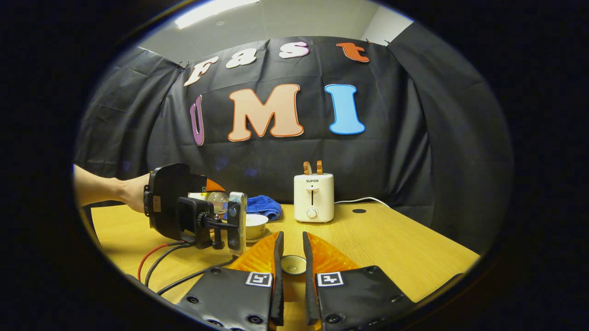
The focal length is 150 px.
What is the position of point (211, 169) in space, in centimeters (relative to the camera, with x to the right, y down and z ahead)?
(-47.2, 0.0, 74.1)

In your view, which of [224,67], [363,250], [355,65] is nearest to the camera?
[363,250]

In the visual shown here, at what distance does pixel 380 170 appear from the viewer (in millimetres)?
596

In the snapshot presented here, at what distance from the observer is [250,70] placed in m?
0.67

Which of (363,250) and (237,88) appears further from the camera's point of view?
(237,88)

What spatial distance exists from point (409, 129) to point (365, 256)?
0.67 meters

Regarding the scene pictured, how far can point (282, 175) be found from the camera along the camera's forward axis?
68.8 cm

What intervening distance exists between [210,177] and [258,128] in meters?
0.43

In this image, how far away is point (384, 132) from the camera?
57.6 cm

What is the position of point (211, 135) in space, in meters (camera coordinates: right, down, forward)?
(-0.463, -0.213, 0.707)

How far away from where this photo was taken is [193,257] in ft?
0.63

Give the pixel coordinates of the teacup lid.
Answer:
(293, 264)

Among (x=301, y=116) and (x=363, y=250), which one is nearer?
(x=363, y=250)

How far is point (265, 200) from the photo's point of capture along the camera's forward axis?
56.4 cm

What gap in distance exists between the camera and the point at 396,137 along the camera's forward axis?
565mm

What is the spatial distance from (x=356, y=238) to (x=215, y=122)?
869 mm

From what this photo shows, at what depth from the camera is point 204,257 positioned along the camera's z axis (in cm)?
20.5

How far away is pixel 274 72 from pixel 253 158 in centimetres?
56.7
